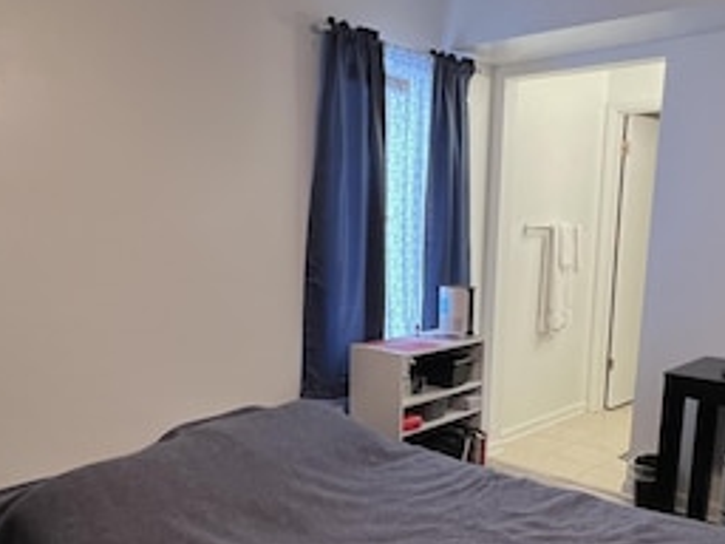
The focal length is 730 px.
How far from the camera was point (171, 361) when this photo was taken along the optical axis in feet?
8.87

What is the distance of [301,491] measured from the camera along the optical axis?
6.90ft

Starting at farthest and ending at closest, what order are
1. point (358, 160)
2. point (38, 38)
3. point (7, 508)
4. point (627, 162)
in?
point (627, 162) → point (358, 160) → point (38, 38) → point (7, 508)

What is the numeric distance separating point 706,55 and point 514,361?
6.39 ft

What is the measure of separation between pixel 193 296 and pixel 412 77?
152cm

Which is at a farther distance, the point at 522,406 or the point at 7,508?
the point at 522,406

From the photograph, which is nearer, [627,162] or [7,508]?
[7,508]

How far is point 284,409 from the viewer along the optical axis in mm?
2469

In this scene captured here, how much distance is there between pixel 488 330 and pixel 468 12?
1.61 meters

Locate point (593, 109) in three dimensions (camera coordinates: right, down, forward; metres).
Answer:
(1.51, -1.03, 4.92)

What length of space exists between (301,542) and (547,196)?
3222 millimetres

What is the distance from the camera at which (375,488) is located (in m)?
2.20

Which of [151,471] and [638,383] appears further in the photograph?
[638,383]

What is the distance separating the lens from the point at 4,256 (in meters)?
2.29

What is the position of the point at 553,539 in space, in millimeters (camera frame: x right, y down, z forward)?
(507, 715, 1859)

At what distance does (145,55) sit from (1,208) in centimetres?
73

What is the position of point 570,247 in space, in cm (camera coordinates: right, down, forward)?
(135, -13, 476)

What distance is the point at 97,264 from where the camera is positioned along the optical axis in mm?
2493

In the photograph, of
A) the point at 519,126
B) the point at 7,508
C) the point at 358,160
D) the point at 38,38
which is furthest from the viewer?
the point at 519,126

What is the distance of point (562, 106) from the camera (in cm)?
464

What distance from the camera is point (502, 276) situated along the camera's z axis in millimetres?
4140

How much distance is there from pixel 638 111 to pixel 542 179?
3.64 feet

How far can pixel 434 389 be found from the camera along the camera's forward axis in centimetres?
338
